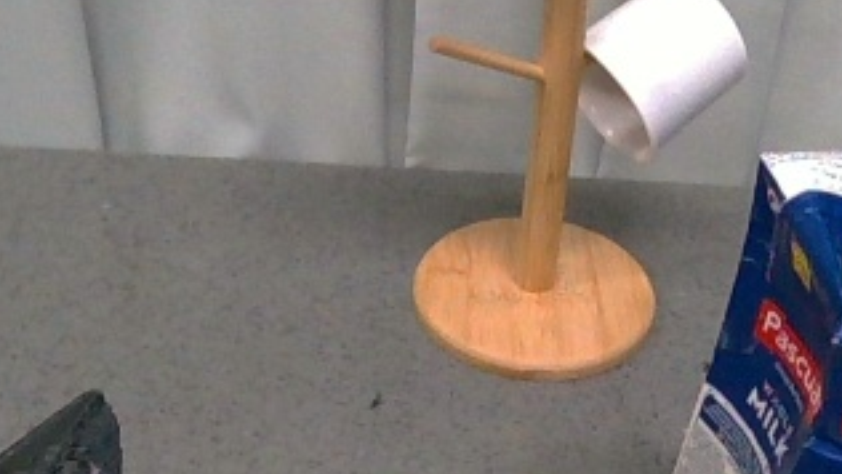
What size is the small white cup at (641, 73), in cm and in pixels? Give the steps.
Actual size ≈ 8.9 cm
Edges: (588, 120), (721, 4)
Size in the image = sqrt((721 - 588)^2 + (120 - 4)^2) = 176 px
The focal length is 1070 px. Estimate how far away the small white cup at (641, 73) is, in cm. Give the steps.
Depth = focal length * actual size / size in the image = 1070 * 8.9 / 176 = 54.1 cm
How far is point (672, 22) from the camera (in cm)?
50.3
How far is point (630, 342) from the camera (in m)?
0.546
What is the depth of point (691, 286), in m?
0.609
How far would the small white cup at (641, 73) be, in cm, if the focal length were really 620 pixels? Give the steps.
Depth = focal length * actual size / size in the image = 620 * 8.9 / 176 = 31.4 cm
